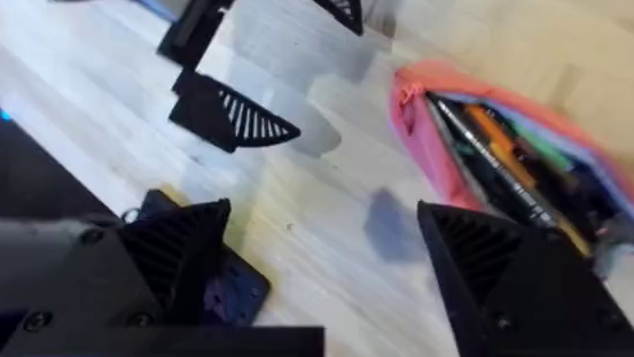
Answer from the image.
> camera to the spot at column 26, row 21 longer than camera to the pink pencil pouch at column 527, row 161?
Yes
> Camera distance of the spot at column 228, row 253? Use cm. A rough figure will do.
48 cm
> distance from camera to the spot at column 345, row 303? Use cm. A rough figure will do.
43 cm
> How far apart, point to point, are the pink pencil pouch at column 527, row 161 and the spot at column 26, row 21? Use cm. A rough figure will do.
71 cm
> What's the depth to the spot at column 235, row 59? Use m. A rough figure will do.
0.48 m
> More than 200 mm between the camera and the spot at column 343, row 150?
Yes
